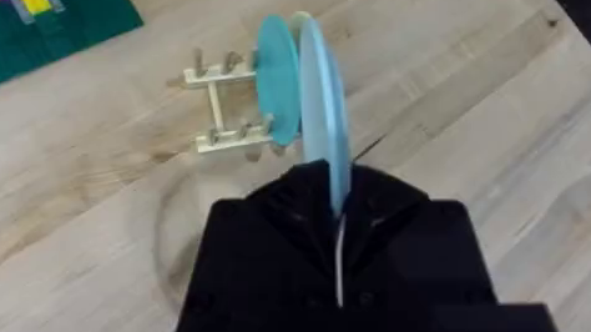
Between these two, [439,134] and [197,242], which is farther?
[439,134]

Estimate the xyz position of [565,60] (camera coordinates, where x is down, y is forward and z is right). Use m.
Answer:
(-0.133, 0.543, 0.340)

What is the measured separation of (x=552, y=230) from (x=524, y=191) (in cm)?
5.4

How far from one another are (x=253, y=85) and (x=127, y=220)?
0.174 metres

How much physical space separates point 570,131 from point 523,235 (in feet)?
0.483

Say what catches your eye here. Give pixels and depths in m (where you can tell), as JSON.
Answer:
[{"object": "light blue plate", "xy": [321, 109]}, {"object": "teal plate", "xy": [276, 80], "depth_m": 0.402}, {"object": "rack", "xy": [218, 105], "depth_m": 0.449}]

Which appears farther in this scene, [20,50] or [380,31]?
[380,31]

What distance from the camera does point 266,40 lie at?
40.9 cm

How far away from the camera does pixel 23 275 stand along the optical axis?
1.330ft

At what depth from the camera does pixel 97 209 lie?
42.4 centimetres

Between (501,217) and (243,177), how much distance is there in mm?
282

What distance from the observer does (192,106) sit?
1.489ft

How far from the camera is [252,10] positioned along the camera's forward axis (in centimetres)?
48.3

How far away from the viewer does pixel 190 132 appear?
1.473ft

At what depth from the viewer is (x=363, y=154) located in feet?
1.556

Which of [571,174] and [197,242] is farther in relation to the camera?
[571,174]

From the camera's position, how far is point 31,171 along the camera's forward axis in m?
0.420

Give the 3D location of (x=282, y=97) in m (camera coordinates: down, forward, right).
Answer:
(-0.059, 0.395, -0.011)
